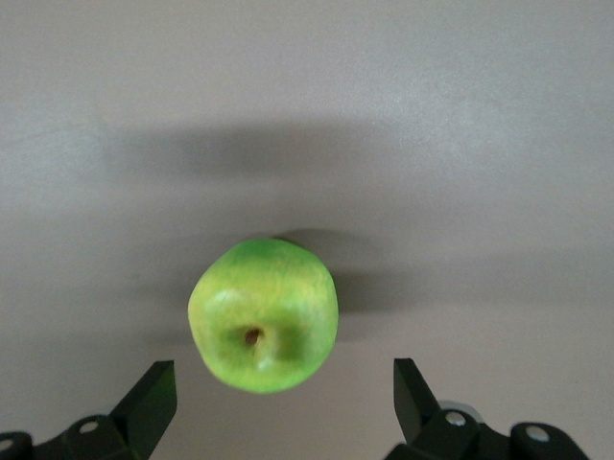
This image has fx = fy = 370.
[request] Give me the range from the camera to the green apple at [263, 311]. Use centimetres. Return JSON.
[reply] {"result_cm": 18.0}
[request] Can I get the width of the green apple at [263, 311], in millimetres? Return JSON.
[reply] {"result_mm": 78}
